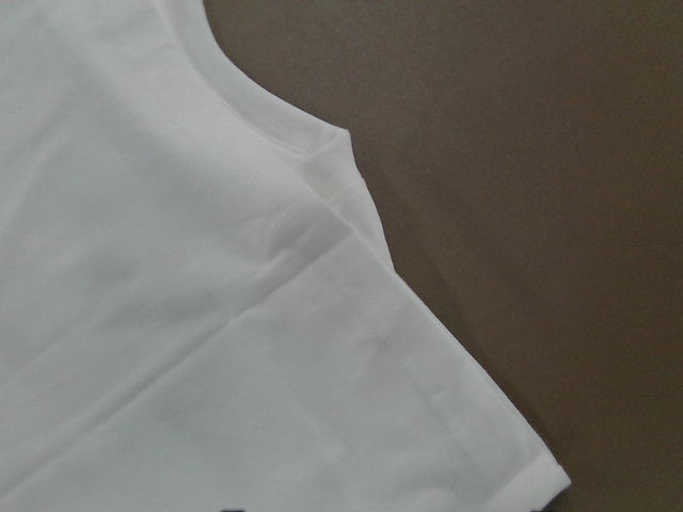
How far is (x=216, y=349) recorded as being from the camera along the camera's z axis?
203 mm

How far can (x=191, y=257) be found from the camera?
21.0 cm

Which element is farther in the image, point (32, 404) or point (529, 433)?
point (32, 404)

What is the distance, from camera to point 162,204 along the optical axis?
21.6 cm

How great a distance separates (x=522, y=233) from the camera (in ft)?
0.649

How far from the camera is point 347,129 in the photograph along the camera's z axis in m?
0.214

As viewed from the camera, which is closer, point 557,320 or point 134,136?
point 557,320

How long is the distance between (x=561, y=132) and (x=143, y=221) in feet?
0.595

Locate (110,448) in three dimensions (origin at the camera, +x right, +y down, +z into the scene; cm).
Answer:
(-9.5, 7.9, 20.1)

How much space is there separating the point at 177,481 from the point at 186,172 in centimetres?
12.9

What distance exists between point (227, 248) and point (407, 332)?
0.082 m

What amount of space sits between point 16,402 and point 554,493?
21.9 centimetres

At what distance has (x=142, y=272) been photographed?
0.212 meters

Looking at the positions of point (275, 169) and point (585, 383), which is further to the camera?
point (275, 169)

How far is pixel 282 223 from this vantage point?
207 mm

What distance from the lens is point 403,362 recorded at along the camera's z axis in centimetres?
19.3

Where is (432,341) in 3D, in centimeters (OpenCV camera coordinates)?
(3.5, 3.4, 19.3)

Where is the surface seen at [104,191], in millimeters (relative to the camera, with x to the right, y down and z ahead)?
(-107, -28, 221)

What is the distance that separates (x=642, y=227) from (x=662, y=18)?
9.1cm

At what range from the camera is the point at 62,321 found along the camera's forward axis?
0.213 meters

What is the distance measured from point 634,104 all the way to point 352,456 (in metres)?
0.181
